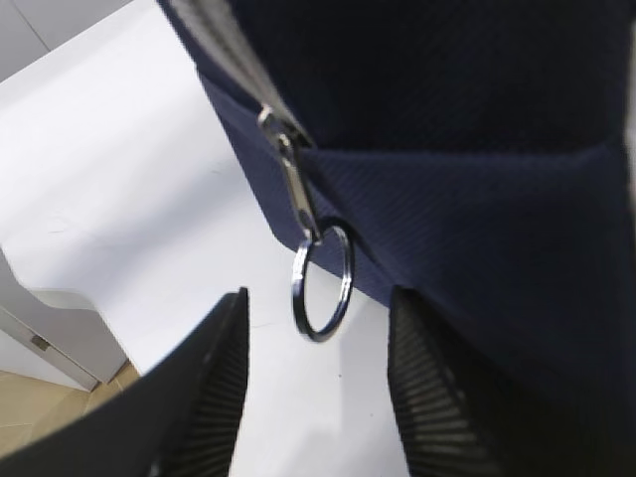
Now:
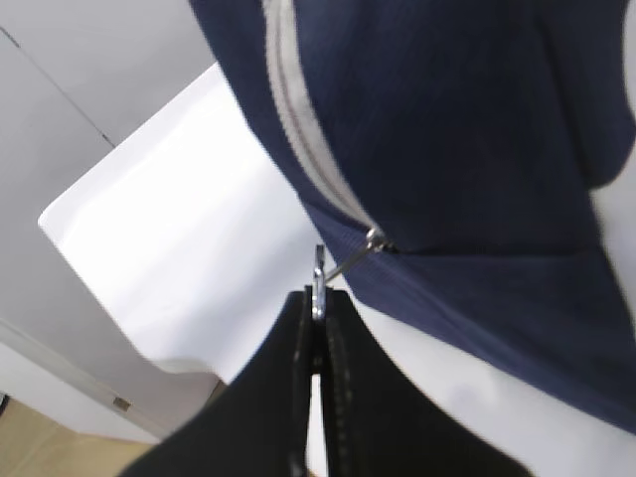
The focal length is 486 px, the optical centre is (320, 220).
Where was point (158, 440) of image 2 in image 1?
[78, 385]
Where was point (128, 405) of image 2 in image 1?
[47, 345]
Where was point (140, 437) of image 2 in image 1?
[62, 381]
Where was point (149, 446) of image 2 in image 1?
[71, 389]
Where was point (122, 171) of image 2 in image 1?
[48, 79]
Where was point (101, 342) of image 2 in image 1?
hidden
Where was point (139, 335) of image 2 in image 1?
[20, 259]
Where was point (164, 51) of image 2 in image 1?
out of view
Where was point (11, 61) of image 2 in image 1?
out of view
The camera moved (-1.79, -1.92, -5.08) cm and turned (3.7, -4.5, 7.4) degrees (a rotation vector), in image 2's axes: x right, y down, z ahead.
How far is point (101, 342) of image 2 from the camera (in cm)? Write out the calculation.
Same point in image 1: hidden, so can't triangulate
Depth ≈ 111.9 cm
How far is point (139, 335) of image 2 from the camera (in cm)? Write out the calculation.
Same point in image 1: (20, 259)
Lens distortion: small
Without the rotation = (20, 259) rotated by (-3.7, 4.5, -7.4) degrees = (77, 323)
Parallax in x = 77 − 139 = -62 px
Pixels from centre = 77 − 320 = -243 px
Depth = (focal length × move right − pixels from centre × move ahead) / parallax = (486 × (-1.79) − (-243) × (-5.08)) / (-62) = (-869.94 − 1234.44) / (-62) = -2104.38 / (-62) = 33.9 cm
